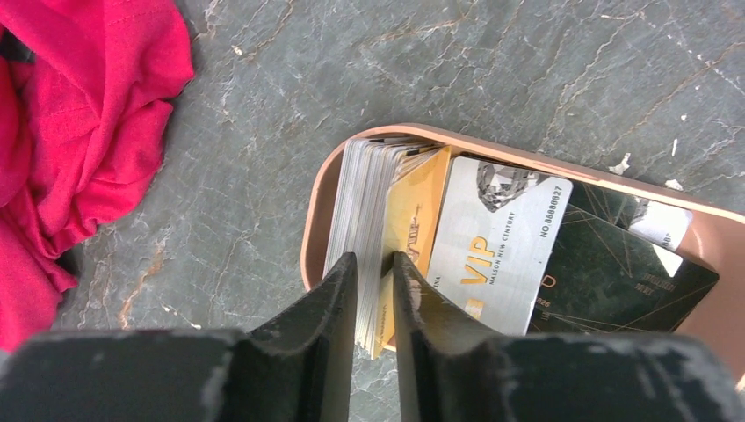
Measured at the fingertips, my distance to the tray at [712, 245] is fifteen centimetres.
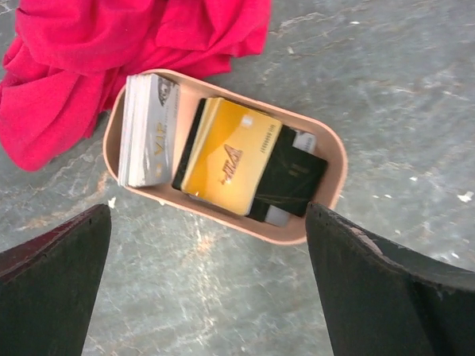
Measured at the fingertips, my distance to the silvery-white card at [164, 89] is sixteen centimetres.
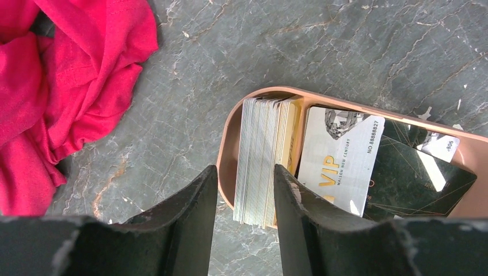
Measured at the fingertips, my distance to the tray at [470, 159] is seventeen centimetres.
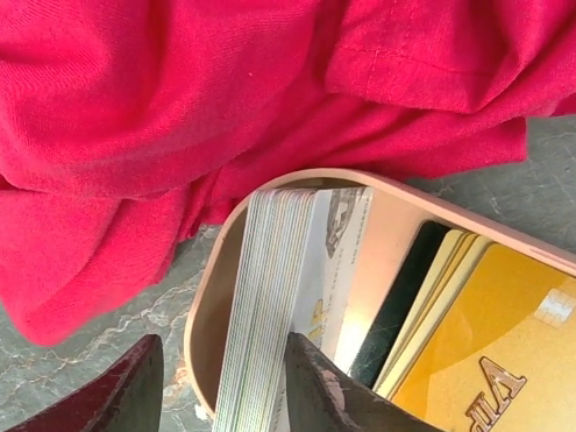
Measured at the fingertips, my distance to the orange-gold card is ten centimetres.
